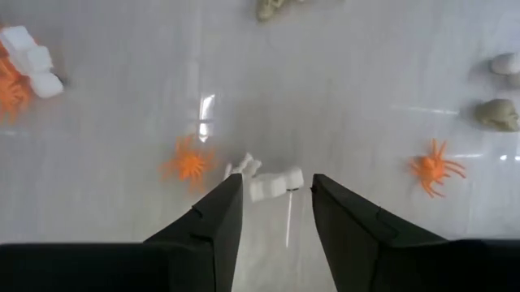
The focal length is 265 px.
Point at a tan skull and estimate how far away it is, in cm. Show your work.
Pixel: (496, 115)
Opposite edges: (496, 99), (496, 129)
Size in pixels = 129 − 99 = 30 px
True size ≈ 1.9 cm
Distance = focal length × true size / size in pixels = 265 × 1.9 / 30 = 16.8 cm
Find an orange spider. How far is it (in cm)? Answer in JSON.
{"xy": [189, 163], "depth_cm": 15.4}
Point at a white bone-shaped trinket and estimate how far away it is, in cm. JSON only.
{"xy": [247, 167], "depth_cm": 15.2}
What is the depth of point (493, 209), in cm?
16.9
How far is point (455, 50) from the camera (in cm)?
15.8
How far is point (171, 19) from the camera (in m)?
0.148
